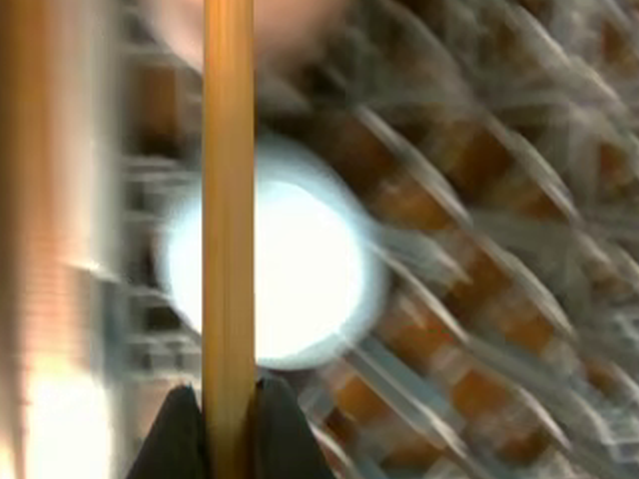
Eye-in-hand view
Work out which of the spot at x=200, y=444 and the spot at x=516, y=200 is closer to the camera. Answer in a sentence. Out of the spot at x=200, y=444 and the spot at x=516, y=200, closest to the camera is the spot at x=200, y=444.
What is the Euclidean distance between the spot at x=516, y=200 and the spot at x=4, y=312? Answer in a sentence. The spot at x=516, y=200 and the spot at x=4, y=312 sit about 23.0 cm from each other.
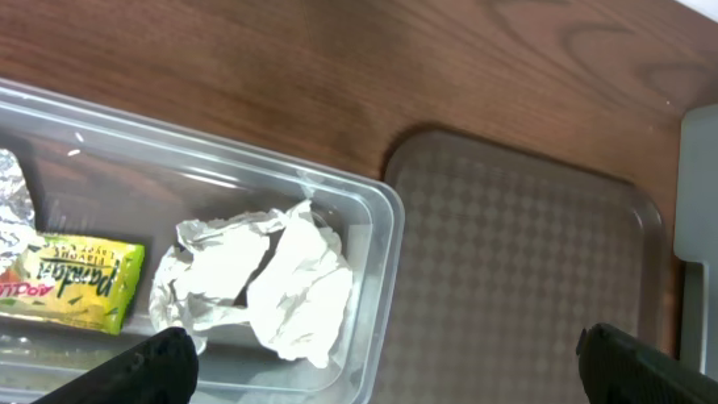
Work out which of the spot at x=182, y=54 and the spot at x=549, y=194 is closer to the camera. Answer in a sentence. Out of the spot at x=182, y=54 and the spot at x=549, y=194, closest to the camera is the spot at x=182, y=54.
What is the Euclidean distance between the spot at x=246, y=304 and the spot at x=182, y=54? Answer in a sentence. The spot at x=246, y=304 and the spot at x=182, y=54 sit about 18.6 cm from each other.
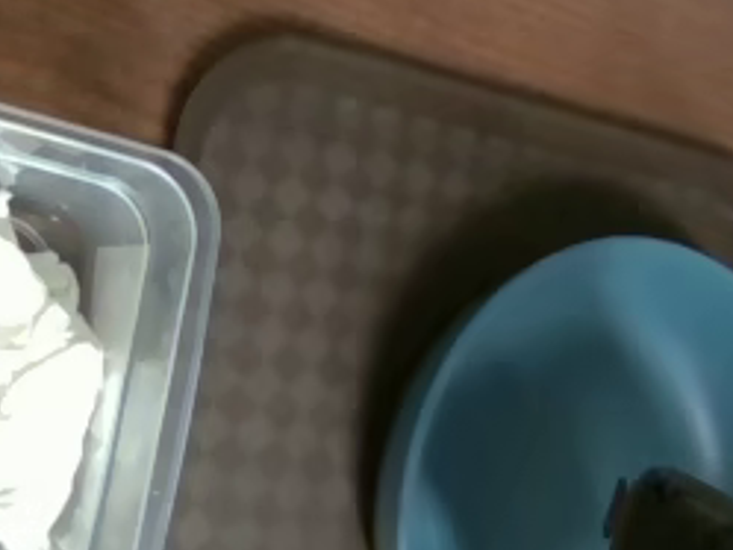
What is the Euclidean distance between the spot at x=660, y=454 and the spot at x=487, y=192? Answer in a sentence. The spot at x=660, y=454 and the spot at x=487, y=192 sit about 13.3 cm from each other.
